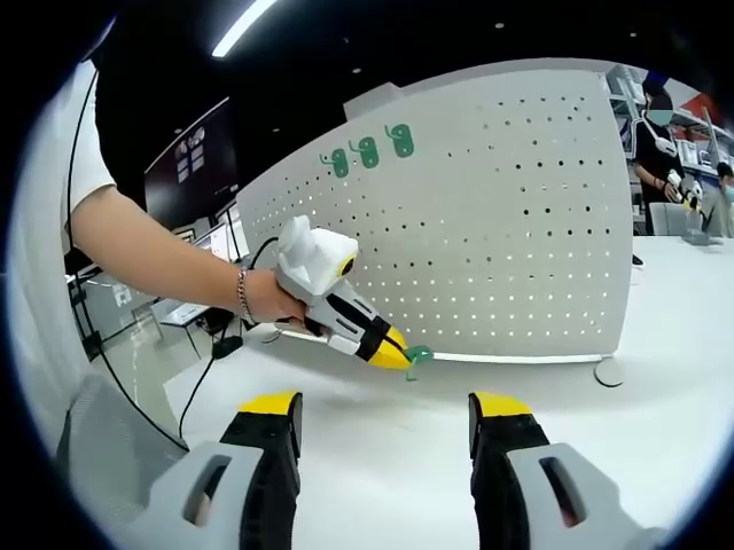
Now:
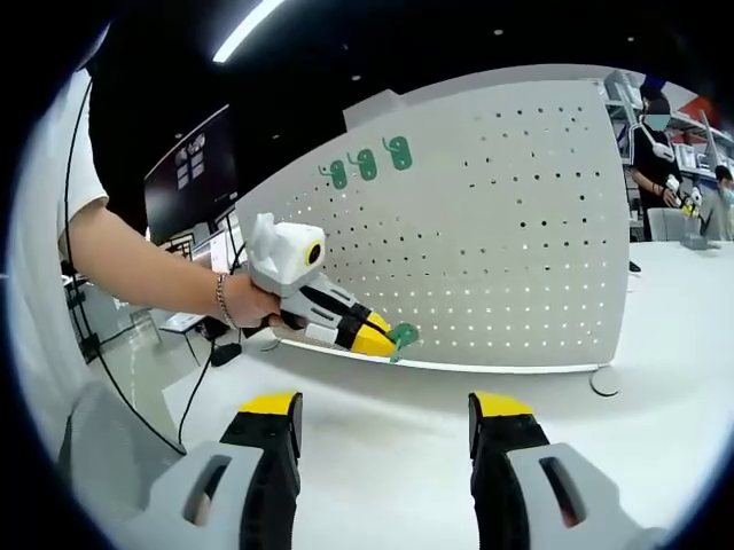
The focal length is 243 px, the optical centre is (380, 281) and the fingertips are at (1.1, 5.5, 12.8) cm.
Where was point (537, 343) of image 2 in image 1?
[540, 332]
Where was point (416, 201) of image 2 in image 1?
[419, 188]
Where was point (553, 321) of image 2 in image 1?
[556, 310]
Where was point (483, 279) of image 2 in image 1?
[486, 267]
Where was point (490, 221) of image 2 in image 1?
[493, 209]
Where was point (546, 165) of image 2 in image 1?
[549, 153]
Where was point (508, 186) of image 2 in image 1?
[511, 173]
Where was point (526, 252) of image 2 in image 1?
[530, 240]
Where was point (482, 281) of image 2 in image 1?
[485, 269]
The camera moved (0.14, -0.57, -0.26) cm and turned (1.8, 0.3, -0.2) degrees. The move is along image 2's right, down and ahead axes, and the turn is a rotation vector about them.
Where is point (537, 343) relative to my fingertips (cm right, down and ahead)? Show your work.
In image 1: (540, 332)
Lens distortion: too large to triangulate
Depth by eye ≈ 26.5 cm
Right of the camera ≈ 20.7 cm
Down from the camera ≈ 8.2 cm
From the fingertips = (right, down, depth) - fingertips = (20.7, 8.2, 26.5) - (1.1, 5.5, 12.8) = (19.6, 2.7, 13.7) cm
Between the fingers? no
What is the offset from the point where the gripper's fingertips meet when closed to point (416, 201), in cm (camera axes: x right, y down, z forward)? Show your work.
In image 1: (419, 188)
Lens distortion: small
Without the rotation = (419, 188) rotated by (-1.8, -0.3, 0.2) degrees = (418, 197)
Parallax in y = 197 - 201 = -4 px, too small to triangulate
Depth by eye ≈ 28.9 cm
Right of the camera ≈ 4.5 cm
Down from the camera ≈ -10.0 cm
From the fingertips = (right, down, depth) - fingertips = (4.5, -10.0, 28.9) - (1.1, 5.5, 12.8) = (3.4, -15.5, 16.1) cm
Between the fingers? no
